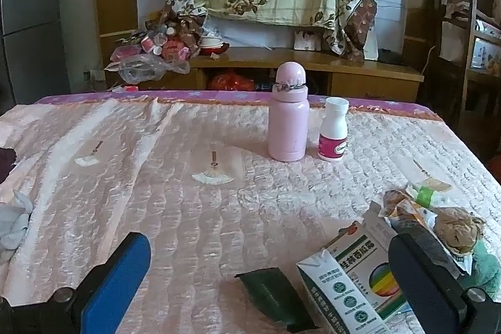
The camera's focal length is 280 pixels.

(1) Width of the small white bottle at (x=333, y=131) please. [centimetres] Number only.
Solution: 5
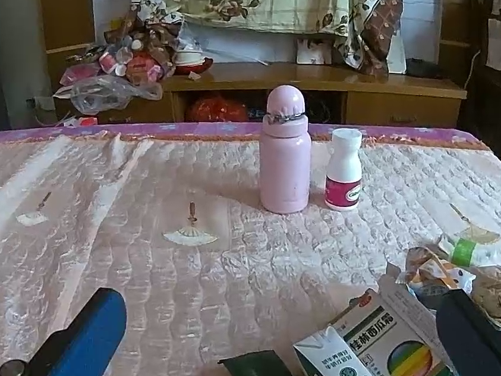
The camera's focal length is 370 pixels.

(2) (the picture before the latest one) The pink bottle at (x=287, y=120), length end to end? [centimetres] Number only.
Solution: 17
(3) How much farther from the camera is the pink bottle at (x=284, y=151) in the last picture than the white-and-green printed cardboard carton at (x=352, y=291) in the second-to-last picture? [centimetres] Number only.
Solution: 23
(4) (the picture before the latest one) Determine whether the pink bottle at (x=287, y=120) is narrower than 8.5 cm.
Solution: yes
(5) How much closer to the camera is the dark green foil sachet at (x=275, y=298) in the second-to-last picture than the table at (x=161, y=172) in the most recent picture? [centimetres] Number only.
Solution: 36
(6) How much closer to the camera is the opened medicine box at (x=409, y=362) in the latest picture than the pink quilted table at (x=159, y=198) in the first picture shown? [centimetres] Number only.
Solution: 16
